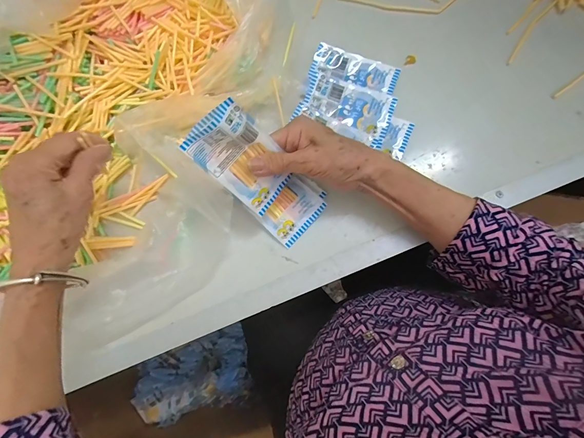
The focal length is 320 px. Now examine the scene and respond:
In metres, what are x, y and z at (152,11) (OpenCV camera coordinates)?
(-0.173, -0.258, 0.393)

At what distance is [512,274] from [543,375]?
0.372 ft

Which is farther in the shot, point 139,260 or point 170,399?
point 170,399

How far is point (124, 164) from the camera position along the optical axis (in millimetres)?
384

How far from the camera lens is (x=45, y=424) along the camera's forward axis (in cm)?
21.8

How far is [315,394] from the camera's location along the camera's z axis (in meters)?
0.346

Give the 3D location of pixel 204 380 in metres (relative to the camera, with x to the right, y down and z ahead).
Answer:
(-0.242, 0.446, 0.875)

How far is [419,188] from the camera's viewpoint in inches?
11.83

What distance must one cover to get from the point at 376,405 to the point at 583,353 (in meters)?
0.149

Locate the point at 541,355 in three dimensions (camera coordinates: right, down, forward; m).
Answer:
(0.181, 0.099, 0.230)

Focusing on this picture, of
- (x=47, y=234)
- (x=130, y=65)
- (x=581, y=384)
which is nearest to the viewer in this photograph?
(x=581, y=384)

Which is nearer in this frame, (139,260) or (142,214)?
(139,260)

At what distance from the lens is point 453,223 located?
0.295 m

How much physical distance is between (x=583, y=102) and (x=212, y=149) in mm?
471

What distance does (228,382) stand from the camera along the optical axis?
0.814m

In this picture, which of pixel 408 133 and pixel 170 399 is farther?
pixel 170 399

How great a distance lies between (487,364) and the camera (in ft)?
0.791

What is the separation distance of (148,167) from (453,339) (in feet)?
1.205

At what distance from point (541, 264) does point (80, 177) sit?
1.354 feet

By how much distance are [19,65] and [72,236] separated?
260 millimetres

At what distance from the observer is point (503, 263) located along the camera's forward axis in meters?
0.291

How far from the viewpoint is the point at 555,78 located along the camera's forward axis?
16.39 inches

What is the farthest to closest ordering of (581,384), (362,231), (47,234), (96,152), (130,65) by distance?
(130,65)
(362,231)
(96,152)
(47,234)
(581,384)
